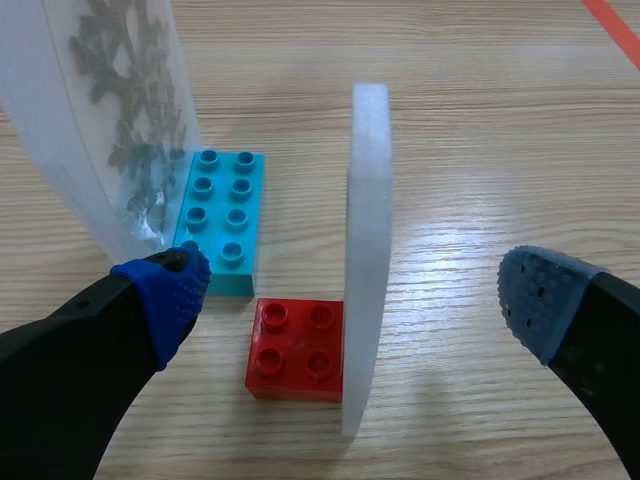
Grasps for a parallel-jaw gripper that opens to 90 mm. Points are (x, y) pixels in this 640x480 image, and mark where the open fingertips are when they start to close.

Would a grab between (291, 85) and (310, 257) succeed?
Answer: No

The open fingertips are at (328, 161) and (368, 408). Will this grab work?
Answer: Yes

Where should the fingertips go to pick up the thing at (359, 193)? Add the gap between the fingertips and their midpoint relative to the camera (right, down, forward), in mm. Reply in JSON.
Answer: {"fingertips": [[281, 275], [421, 276]], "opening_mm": 29, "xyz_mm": [6, 6, 82]}

